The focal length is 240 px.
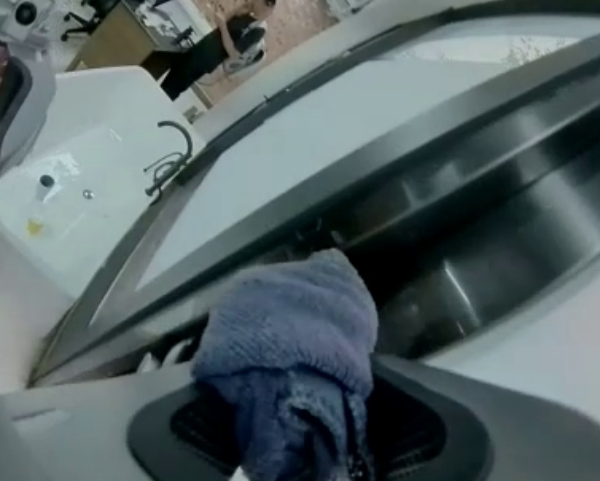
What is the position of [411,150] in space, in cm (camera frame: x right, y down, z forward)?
(9.0, -7.3, 17.6)

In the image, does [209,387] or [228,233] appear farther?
[228,233]

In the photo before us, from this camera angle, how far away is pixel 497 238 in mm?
127

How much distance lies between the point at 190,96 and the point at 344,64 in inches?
90.20

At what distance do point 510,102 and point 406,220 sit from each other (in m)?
0.151

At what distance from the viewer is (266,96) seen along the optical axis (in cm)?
223.0

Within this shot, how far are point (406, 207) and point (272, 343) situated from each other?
13.1 cm

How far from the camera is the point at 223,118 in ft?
7.569

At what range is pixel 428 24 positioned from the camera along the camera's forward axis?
3.883 feet

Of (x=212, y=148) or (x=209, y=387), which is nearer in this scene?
(x=209, y=387)

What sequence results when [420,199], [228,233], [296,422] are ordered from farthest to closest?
[228,233], [420,199], [296,422]

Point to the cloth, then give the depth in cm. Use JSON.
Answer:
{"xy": [292, 360], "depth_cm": 7.1}

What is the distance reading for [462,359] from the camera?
111 millimetres

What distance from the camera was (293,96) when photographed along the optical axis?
1533 mm

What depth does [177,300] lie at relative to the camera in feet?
0.827

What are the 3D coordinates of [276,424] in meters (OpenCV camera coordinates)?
(-0.008, 0.061, 0.068)

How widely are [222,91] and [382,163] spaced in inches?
121.23

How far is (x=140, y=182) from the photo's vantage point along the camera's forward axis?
1299mm
